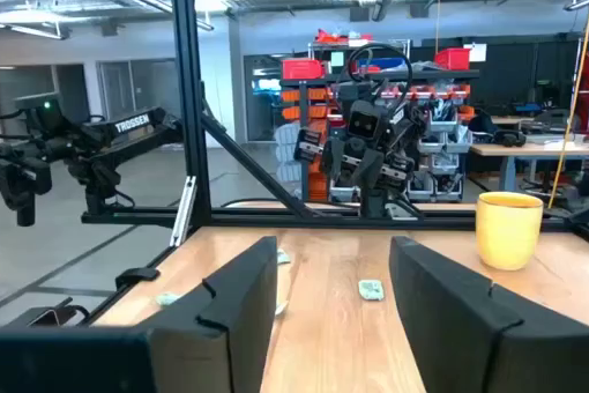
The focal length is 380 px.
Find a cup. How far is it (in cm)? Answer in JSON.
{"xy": [508, 209], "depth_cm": 52.2}
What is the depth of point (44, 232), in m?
3.378
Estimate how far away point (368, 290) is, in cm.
50.9
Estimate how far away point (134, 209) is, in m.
0.852
